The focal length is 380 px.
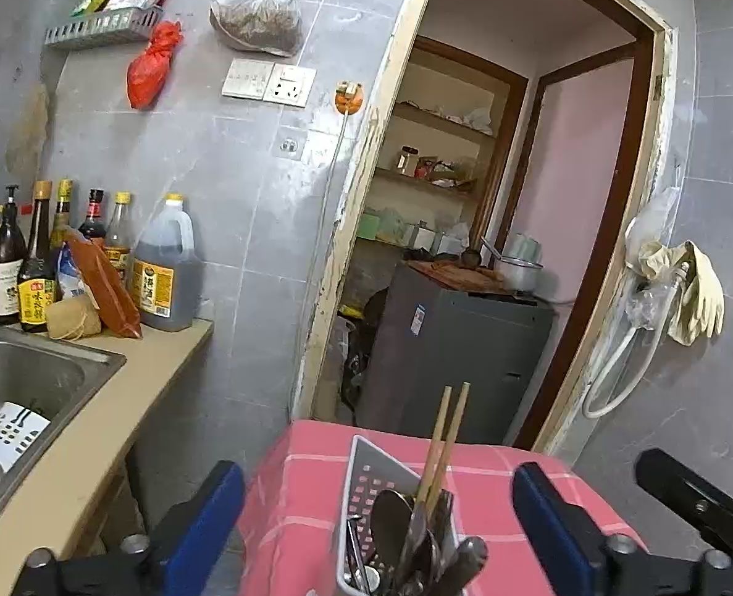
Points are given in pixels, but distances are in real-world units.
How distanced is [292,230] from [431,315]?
627mm

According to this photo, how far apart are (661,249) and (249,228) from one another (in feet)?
3.11

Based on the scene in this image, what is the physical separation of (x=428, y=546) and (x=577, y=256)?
1.36 metres

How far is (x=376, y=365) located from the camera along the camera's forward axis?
162.8cm

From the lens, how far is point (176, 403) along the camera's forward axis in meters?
0.79

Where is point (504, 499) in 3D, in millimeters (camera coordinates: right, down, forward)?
(177, 252, 414)

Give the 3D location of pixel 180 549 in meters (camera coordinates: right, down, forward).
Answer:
(-0.044, 0.055, 0.065)

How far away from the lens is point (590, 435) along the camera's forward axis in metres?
0.94

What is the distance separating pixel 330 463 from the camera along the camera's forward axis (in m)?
0.42

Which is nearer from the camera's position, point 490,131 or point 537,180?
point 537,180

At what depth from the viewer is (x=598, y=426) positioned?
921 millimetres

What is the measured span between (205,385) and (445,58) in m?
1.98

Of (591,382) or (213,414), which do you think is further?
(591,382)

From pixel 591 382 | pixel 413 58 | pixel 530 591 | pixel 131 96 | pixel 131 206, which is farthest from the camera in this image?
pixel 413 58

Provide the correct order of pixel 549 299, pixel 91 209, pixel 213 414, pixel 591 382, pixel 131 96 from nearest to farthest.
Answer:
1. pixel 131 96
2. pixel 91 209
3. pixel 213 414
4. pixel 591 382
5. pixel 549 299

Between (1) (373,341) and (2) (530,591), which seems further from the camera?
(1) (373,341)

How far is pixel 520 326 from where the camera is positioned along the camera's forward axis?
1.27 meters

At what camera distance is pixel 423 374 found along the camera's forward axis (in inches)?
49.43

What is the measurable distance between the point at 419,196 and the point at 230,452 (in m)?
1.71

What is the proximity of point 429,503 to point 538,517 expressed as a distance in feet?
0.51

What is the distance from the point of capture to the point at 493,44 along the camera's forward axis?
1738 millimetres

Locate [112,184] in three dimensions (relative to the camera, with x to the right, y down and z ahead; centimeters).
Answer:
(-53.1, -26.3, 65.0)

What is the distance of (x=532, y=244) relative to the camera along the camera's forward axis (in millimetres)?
1544
